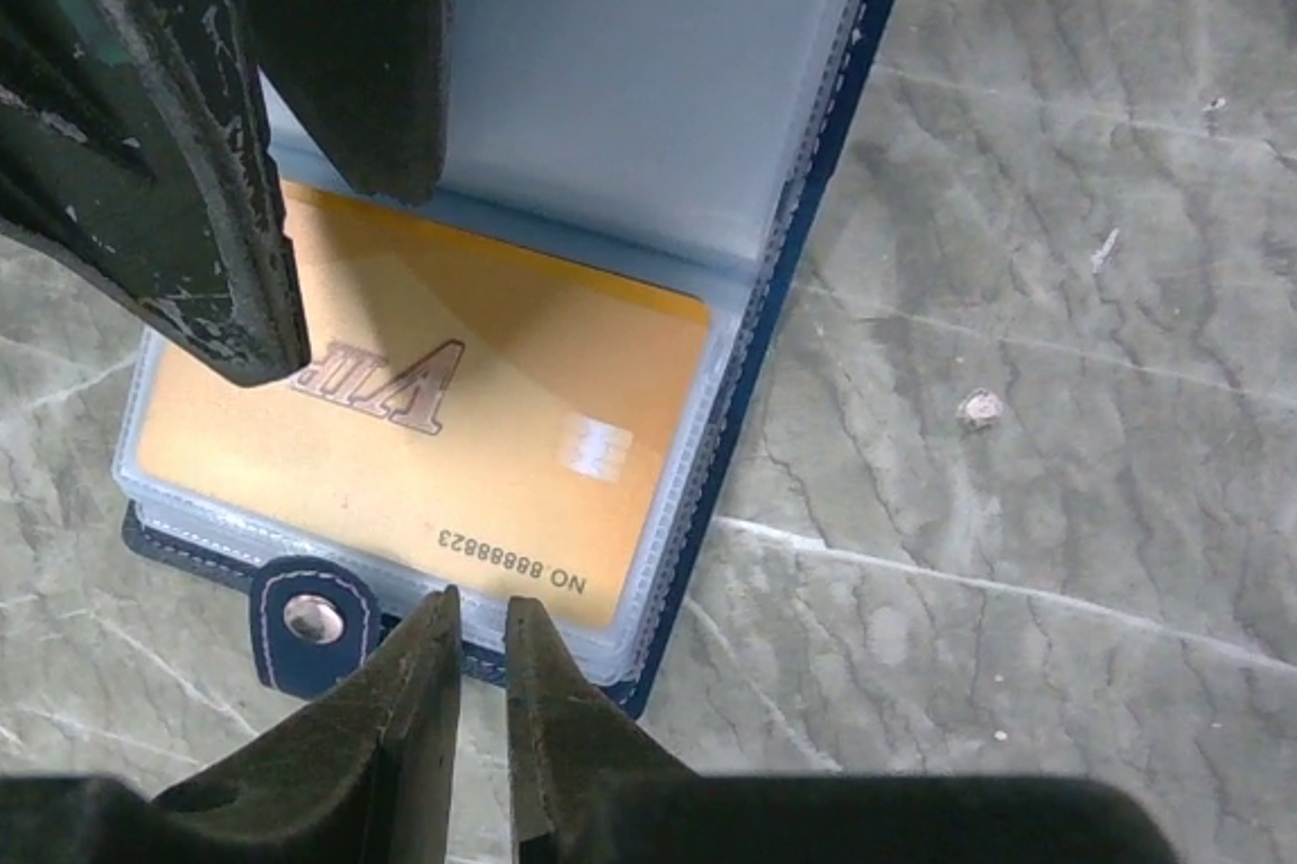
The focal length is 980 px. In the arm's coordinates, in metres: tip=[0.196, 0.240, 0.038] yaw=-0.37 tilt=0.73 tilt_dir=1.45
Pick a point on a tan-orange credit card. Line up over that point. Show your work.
Tan-orange credit card: pixel (461, 443)
Where the gripper would land: (521, 569)
Error right in the picture ~ -0.005 m
Error up in the picture ~ 0.025 m
Picture right, in the arm's axes = (cos(yaw), sin(yaw)) = (cos(-0.37), sin(-0.37)) = (0.932, -0.362)
Picture up, in the arm's axes = (-sin(yaw), cos(yaw)) = (0.362, 0.932)
Move = error right * picture right + error up * picture up = -0.005 * (0.932, -0.362) + 0.025 * (0.362, 0.932) = (0.004, 0.025) m
Goal = tip + move = (0.196, 0.240) + (0.004, 0.025) = (0.200, 0.265) m
Length of the move = sqrt(0.004**2 + 0.025**2) = 0.025 m
Lined up to begin with (within 0.02 m)? 0.025 >= 0.02, so no
